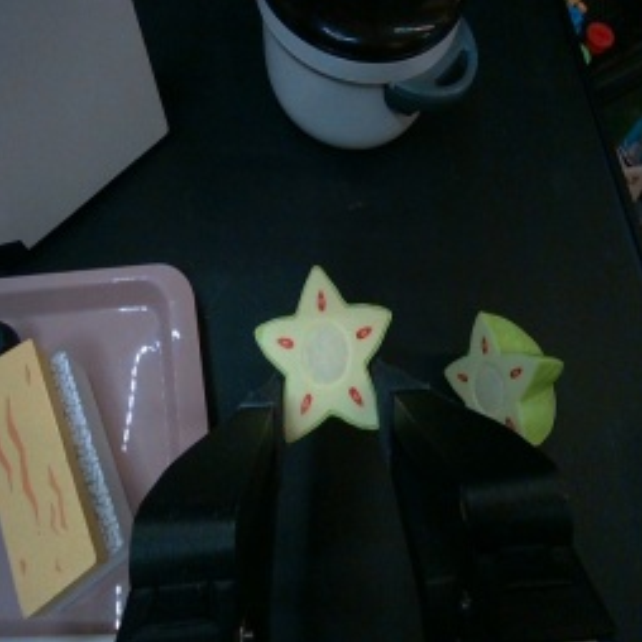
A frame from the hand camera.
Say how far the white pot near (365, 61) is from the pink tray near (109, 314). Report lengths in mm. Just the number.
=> 163
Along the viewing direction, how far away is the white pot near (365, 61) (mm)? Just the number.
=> 200
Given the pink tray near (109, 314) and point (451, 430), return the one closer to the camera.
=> point (451, 430)
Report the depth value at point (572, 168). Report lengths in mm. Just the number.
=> 264
